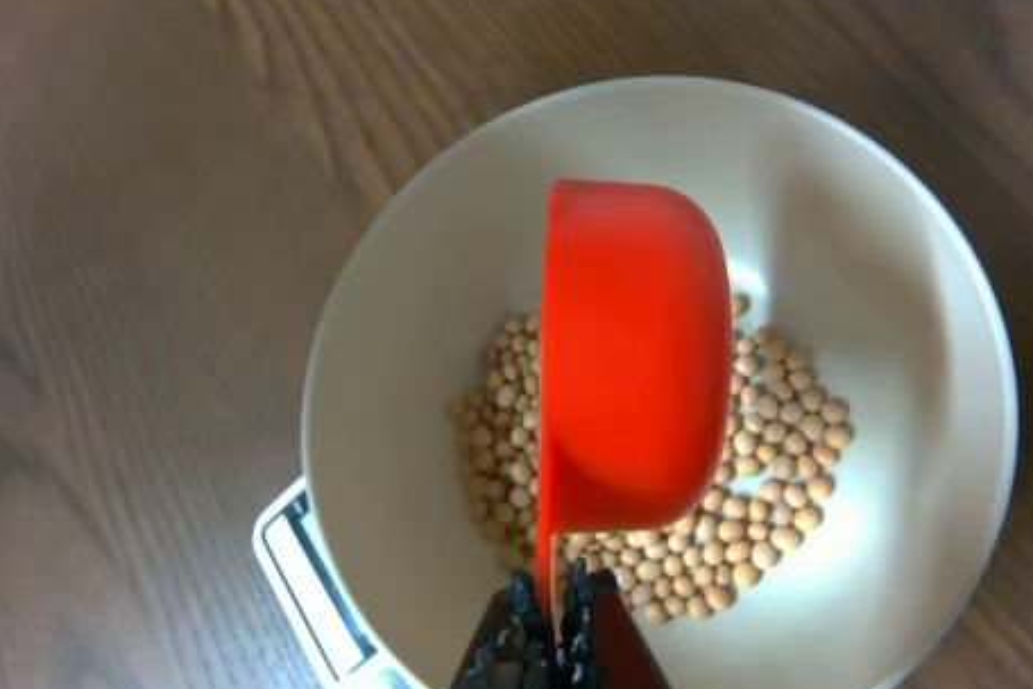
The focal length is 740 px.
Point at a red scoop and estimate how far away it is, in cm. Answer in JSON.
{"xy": [635, 366], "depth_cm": 10.1}
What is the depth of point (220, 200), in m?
0.36
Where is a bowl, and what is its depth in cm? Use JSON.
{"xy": [905, 273], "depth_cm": 17.6}
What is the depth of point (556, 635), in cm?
8.6
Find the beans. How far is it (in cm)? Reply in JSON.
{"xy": [769, 488], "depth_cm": 21.5}
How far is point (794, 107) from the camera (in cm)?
17.8
